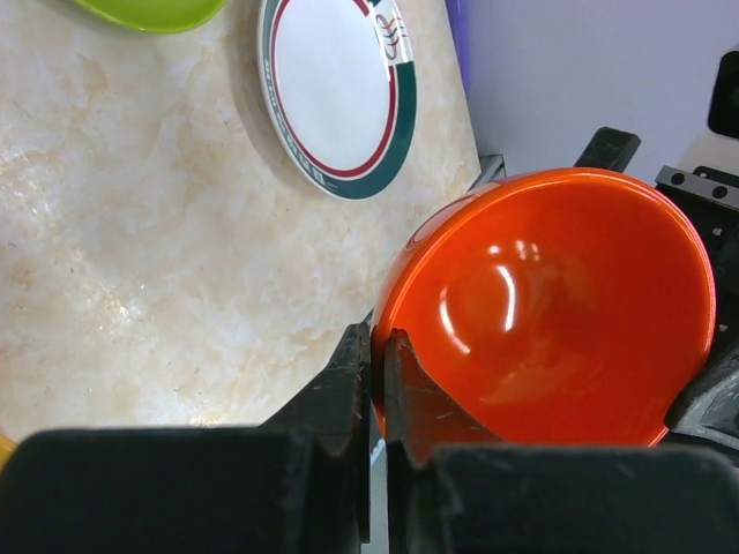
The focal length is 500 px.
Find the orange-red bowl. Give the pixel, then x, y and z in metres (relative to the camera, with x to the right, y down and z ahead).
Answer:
(561, 312), at (0.068, 0.012, 0.175)

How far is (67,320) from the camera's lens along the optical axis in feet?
0.89

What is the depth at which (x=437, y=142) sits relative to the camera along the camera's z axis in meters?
0.58

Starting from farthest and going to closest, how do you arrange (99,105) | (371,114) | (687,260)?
(371,114)
(99,105)
(687,260)

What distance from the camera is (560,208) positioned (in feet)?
0.51

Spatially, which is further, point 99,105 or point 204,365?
point 204,365

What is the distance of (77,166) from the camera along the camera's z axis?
0.27 metres

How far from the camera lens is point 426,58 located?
21.49 inches

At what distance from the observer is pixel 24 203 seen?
0.823ft

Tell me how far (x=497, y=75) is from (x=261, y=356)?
0.49 metres

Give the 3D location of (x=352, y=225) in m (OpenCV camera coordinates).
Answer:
(-0.015, -0.048, 0.464)

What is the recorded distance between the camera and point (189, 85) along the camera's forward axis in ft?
1.04

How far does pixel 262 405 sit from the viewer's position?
390 millimetres

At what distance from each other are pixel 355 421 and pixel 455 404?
0.02 m

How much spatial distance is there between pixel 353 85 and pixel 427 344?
1.088 ft

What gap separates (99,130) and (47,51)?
43 millimetres

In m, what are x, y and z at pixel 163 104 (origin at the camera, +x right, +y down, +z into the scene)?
(-0.126, -0.105, 0.305)

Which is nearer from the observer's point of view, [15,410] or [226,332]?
[15,410]
